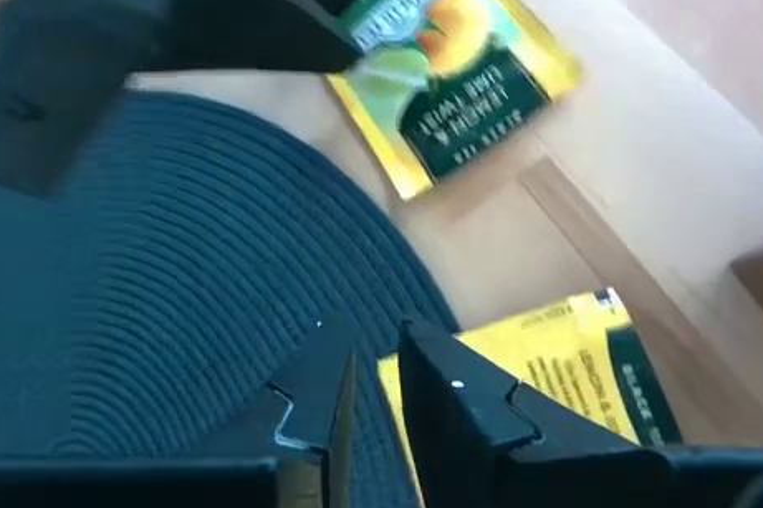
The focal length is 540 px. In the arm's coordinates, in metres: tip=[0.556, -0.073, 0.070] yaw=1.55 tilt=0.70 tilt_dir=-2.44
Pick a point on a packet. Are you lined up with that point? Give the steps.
Packet: pixel (462, 70)
Spot straight below the gripper: (471, 339)
Error right in the picture: about 0.001 m
Error up in the picture: about 0.088 m
Picture right, in the arm's axes = (cos(yaw), sin(yaw)) = (cos(1.55), sin(1.55)) = (0.021, 1.000)
Picture up, in the arm's axes = (-sin(yaw), cos(yaw)) = (-1.000, 0.021)
Move = error right * picture right + error up * picture up = 0.001 * (0.021, 1.000) + 0.088 * (-1.000, 0.021) = (-0.088, 0.003) m
New position = tip + move = (0.556, -0.073) + (-0.088, 0.003) = (0.468, -0.070) m
Distance to move = sqrt((-0.088)^2 + 0.003^2) = 0.088 m
Lined up (within 0.02 m)? 0.088 >= 0.02, so no
